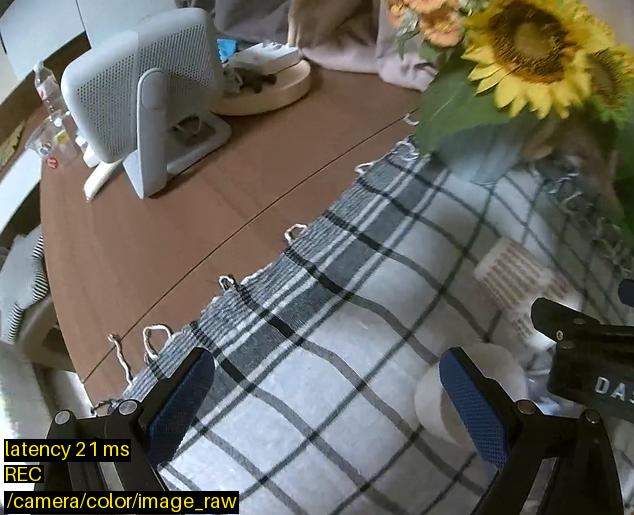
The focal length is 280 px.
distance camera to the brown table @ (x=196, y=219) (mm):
264
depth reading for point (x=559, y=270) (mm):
232
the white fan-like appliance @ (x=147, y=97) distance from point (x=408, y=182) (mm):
275
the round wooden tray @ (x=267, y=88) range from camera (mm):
324
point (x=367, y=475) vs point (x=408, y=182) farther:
point (x=408, y=182)
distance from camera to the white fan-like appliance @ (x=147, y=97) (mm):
178
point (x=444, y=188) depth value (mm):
277
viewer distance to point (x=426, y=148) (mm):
208
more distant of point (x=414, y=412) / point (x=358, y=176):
point (x=358, y=176)
